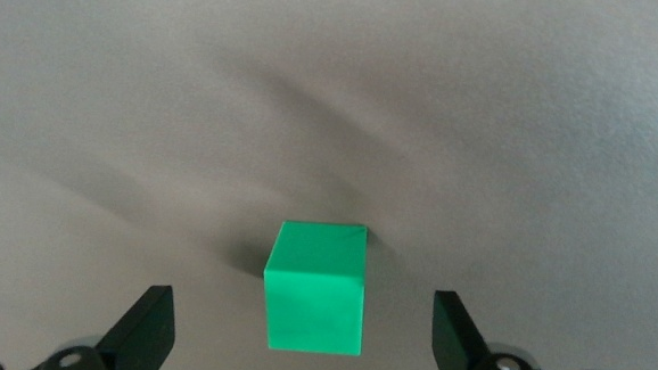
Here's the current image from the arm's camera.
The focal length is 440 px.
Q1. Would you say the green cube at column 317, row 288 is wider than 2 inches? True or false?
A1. False

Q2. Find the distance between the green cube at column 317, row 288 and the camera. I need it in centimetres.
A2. Close to 14.0 centimetres.

